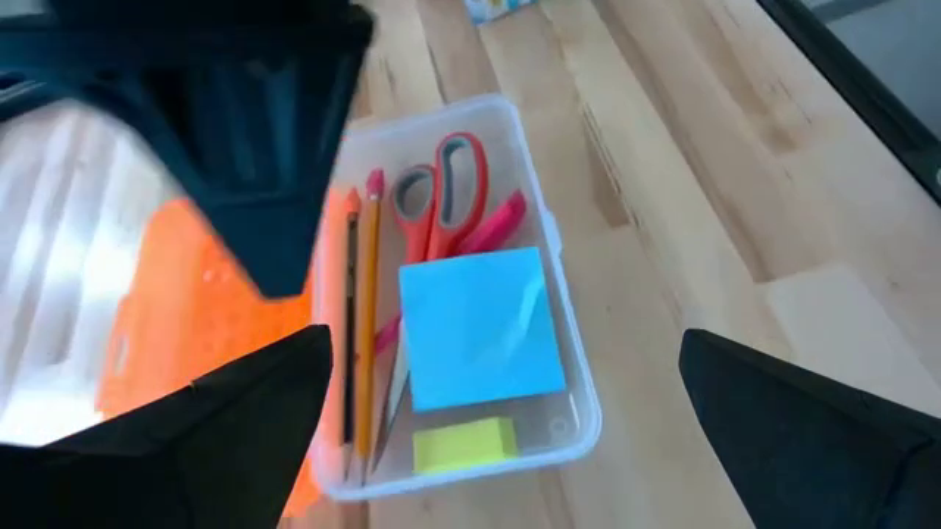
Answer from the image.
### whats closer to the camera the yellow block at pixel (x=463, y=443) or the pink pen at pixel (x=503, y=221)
The yellow block is in front.

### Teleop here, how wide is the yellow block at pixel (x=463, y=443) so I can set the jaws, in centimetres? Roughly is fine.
Looks like 2 cm.

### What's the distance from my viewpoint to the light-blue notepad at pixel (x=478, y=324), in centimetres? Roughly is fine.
Roughly 25 cm from the viewpoint.

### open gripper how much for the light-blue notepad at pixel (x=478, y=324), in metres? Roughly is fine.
It measures about 0.08 m.

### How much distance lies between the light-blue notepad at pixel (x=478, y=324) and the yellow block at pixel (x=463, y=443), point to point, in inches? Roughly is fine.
Just about 2 in.

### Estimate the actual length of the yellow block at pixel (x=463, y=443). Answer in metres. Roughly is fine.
I'd guess 0.05 m.

